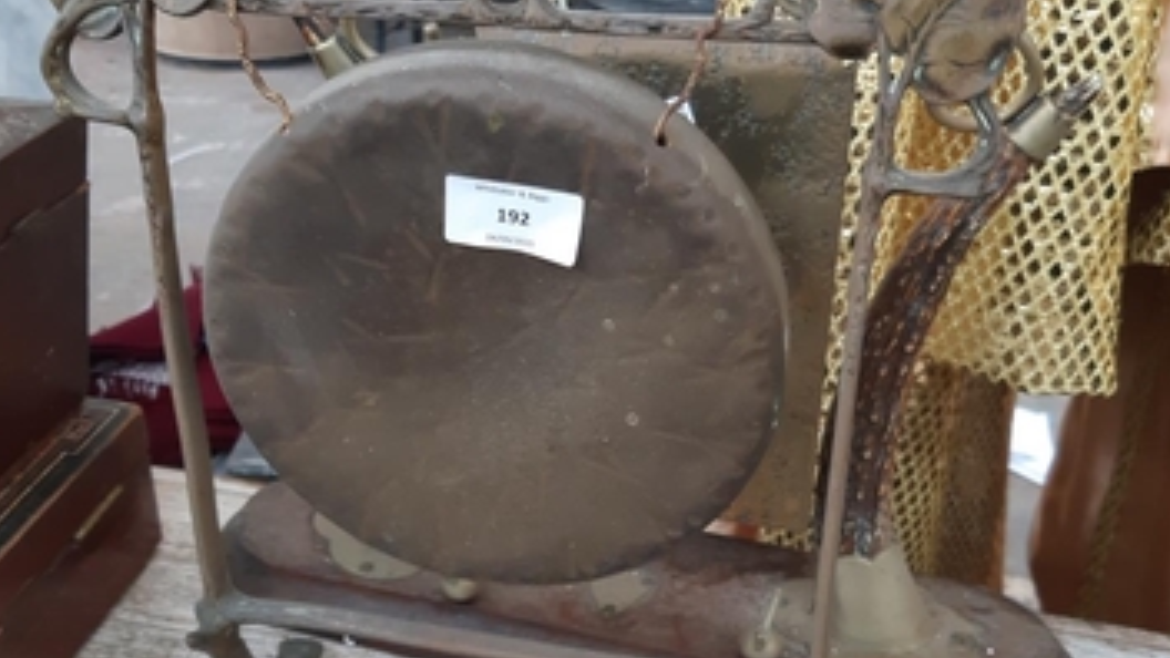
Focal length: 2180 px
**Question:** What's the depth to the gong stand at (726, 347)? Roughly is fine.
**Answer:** 65 centimeters

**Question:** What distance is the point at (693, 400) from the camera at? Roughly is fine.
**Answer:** 67 centimeters

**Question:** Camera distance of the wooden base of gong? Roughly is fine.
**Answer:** 82 centimeters

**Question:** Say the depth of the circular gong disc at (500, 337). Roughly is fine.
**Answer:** 68 centimeters

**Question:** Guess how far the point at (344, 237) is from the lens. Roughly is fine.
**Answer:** 67 centimeters

